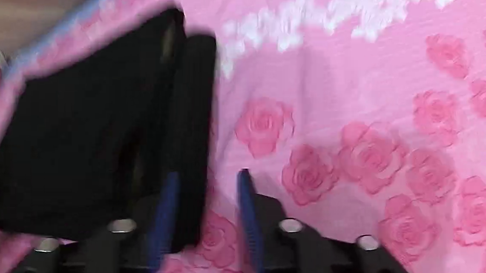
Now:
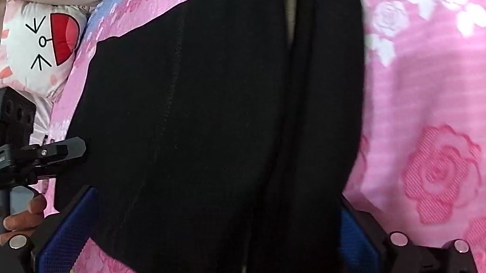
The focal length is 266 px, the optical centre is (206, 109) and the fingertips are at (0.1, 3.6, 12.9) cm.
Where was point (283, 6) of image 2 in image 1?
[161, 48]
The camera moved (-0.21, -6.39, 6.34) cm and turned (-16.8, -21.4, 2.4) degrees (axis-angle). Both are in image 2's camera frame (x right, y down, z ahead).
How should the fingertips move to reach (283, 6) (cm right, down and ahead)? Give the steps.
Same point in image 1: (161, 48)
Lens distortion: too large to triangulate
Depth by eye ≈ 12.0 cm
Right of the camera ≈ 3.8 cm
Down from the camera ≈ -5.1 cm
From the fingertips = (right, down, depth) - fingertips = (3.8, -5.1, 12.0) - (0.1, 3.6, 12.9) = (3.7, -8.7, -0.9) cm
Is that point where the fingertips would close? no
